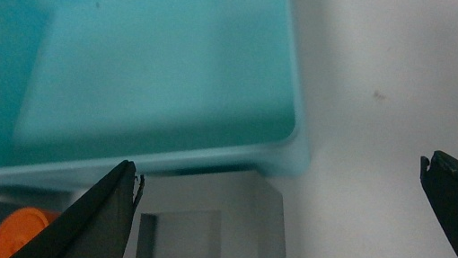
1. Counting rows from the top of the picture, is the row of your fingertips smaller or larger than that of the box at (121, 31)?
Larger.
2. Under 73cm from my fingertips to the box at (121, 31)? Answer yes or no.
Yes.
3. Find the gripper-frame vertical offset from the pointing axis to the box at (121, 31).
Down: 7.6cm.
